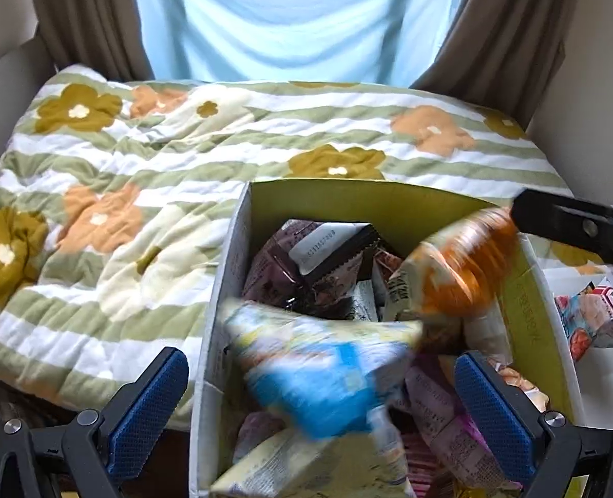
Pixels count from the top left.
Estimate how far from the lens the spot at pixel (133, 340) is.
About 46.9 cm.
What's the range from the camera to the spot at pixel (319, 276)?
About 19.4 cm.
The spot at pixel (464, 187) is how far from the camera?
About 77.8 cm.
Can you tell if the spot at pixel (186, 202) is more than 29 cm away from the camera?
Yes.
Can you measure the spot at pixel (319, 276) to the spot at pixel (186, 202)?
About 57.8 cm.
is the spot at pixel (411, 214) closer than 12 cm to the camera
No.
